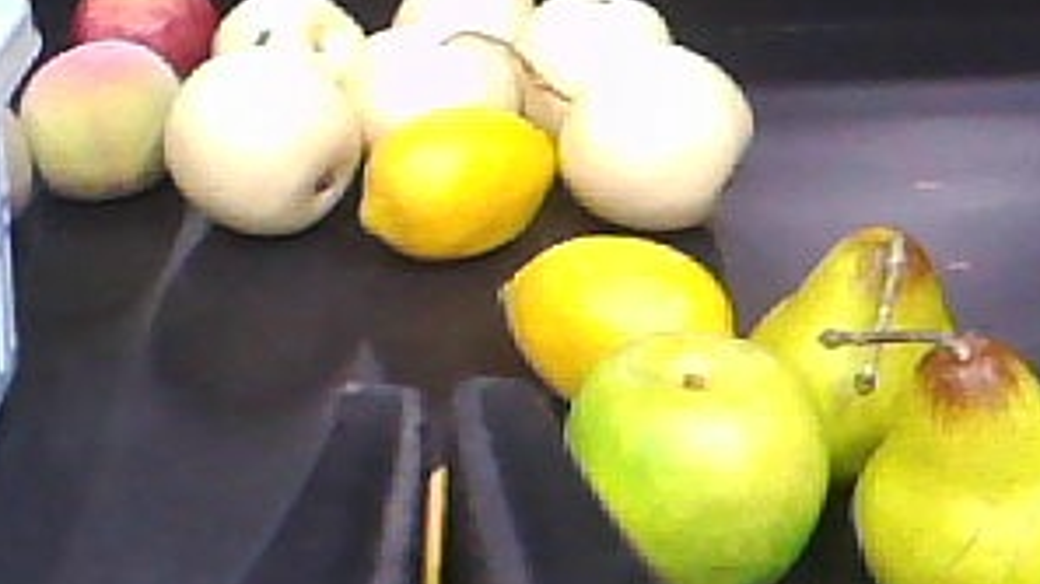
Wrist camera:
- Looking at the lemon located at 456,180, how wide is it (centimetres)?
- 7.8 cm.
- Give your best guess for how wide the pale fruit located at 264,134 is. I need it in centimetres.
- 8.2 cm.
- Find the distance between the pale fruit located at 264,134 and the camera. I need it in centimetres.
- 73.2 cm.
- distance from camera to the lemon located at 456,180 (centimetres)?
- 71.1 cm.
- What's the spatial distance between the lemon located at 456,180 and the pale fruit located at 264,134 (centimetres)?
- 8.6 cm.
